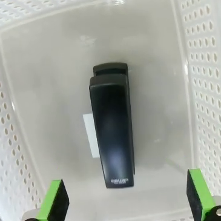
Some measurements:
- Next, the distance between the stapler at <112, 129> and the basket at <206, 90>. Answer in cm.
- 8.8 cm
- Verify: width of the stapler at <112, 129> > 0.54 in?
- Yes
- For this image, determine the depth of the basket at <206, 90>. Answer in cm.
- 17.7 cm
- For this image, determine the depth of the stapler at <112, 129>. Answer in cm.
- 17.9 cm
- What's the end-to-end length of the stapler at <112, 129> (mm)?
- 116 mm
